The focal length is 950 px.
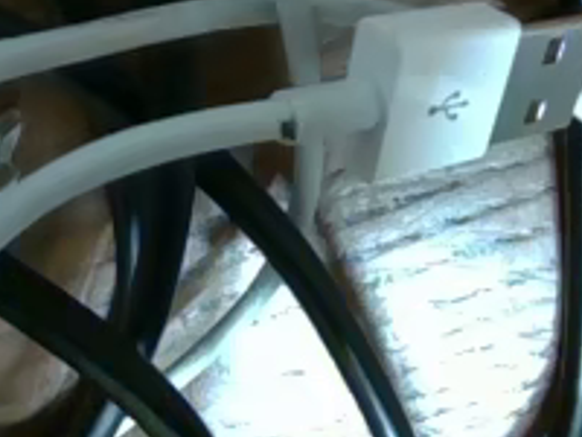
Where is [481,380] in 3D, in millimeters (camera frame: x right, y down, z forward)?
(24, 21, 125)

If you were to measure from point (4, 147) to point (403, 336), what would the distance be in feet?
0.177

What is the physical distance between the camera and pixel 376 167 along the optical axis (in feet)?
0.266

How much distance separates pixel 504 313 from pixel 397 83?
53mm

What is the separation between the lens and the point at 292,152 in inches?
4.25

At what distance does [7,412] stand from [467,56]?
0.076 metres

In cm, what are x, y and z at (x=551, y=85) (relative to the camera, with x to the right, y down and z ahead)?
(2.4, -1.2, 8.8)

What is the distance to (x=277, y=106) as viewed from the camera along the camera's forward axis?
0.077 meters

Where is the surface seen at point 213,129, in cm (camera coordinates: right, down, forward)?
(-0.6, -0.7, 7.4)

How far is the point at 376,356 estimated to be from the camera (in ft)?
0.399

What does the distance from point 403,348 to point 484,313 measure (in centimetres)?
1.1

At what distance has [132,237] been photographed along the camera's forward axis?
0.103 m

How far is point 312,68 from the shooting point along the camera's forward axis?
0.302 feet

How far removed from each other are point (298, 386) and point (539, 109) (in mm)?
51

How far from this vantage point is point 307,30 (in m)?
0.090

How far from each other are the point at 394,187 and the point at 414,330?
0.020 m

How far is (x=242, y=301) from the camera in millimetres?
115

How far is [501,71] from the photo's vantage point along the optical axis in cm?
8.2
